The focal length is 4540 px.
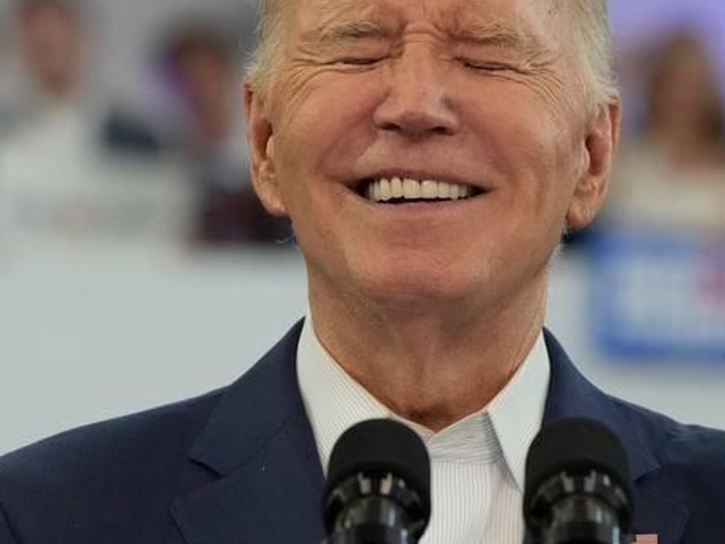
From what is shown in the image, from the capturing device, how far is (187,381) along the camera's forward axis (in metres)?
10.8

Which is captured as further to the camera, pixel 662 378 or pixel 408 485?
pixel 662 378

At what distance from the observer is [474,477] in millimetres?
4282

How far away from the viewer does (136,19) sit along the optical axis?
20057 mm

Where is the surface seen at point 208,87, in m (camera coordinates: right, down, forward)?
(-0.48, -0.57, 14.03)

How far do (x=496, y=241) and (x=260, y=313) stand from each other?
268 inches

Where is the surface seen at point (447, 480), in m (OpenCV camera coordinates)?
(0.08, 0.20, 4.26)

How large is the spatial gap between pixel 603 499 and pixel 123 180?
9.81m

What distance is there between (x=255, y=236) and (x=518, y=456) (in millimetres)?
7964

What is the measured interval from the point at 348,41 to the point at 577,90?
11.8 inches

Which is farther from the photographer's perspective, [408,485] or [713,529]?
[713,529]

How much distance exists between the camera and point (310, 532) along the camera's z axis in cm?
405

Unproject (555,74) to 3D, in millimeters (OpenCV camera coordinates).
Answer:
(179, -183, 4203)

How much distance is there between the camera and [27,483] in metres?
4.08

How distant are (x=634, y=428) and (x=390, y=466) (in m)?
1.32

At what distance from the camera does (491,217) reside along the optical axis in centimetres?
406

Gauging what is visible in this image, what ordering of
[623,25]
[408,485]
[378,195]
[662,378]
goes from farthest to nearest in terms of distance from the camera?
1. [623,25]
2. [662,378]
3. [378,195]
4. [408,485]

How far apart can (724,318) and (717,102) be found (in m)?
1.46

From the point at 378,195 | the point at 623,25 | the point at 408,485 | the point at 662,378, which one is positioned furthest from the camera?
the point at 623,25

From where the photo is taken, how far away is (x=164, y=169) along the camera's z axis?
1284 centimetres

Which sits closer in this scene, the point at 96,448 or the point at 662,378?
the point at 96,448

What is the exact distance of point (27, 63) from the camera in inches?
539

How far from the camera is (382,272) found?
13.2 feet
